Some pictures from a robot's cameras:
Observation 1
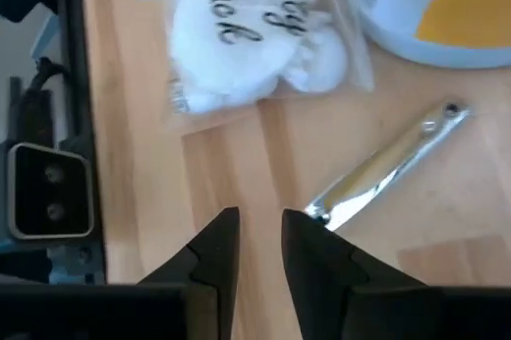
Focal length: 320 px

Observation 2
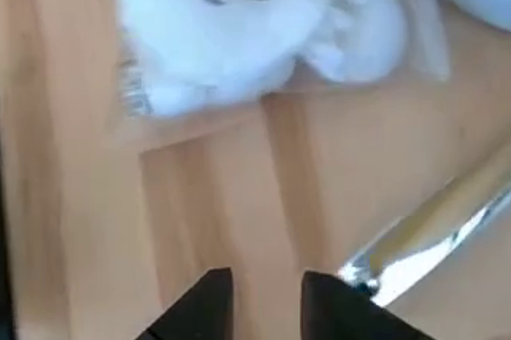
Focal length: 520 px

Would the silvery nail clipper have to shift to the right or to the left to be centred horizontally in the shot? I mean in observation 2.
Left.
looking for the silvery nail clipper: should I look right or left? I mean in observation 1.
Right.
